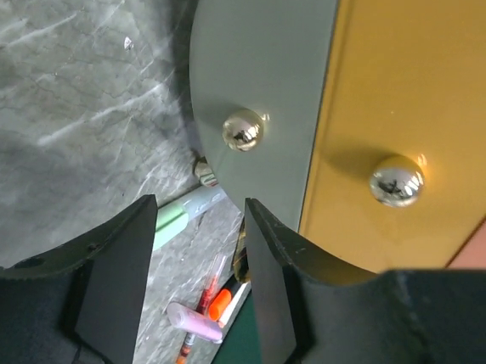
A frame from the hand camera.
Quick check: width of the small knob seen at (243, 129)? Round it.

2 centimetres

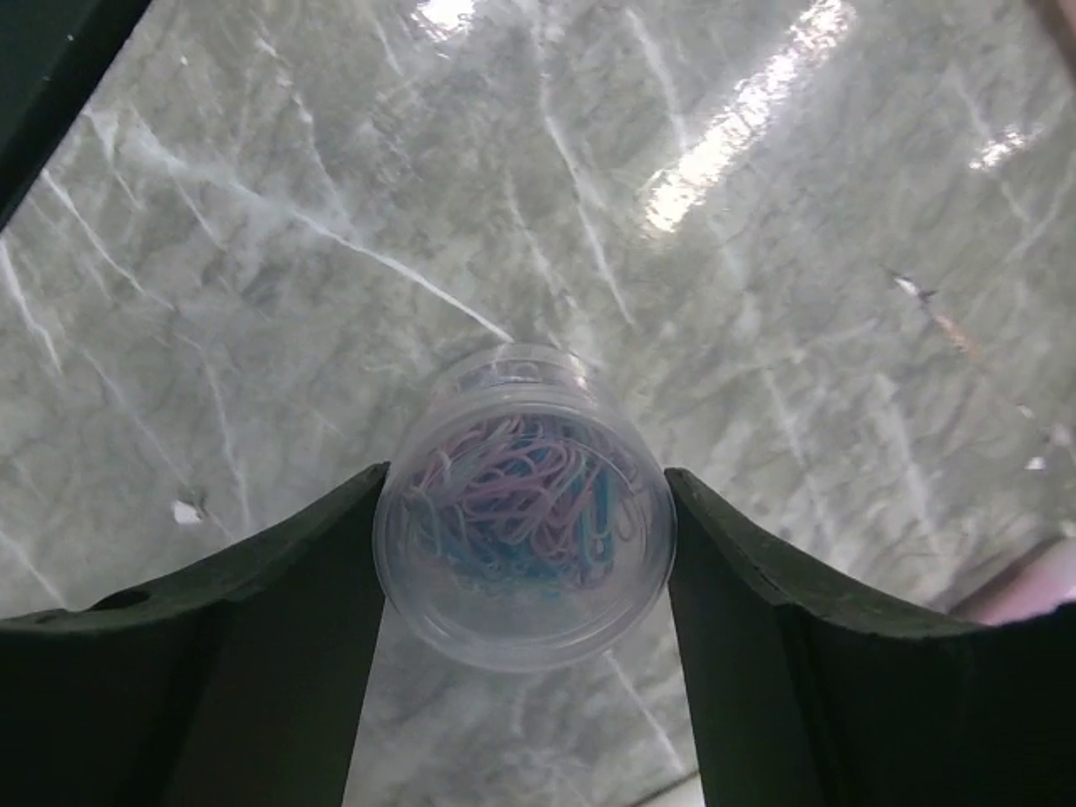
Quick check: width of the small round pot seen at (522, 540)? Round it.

6 centimetres

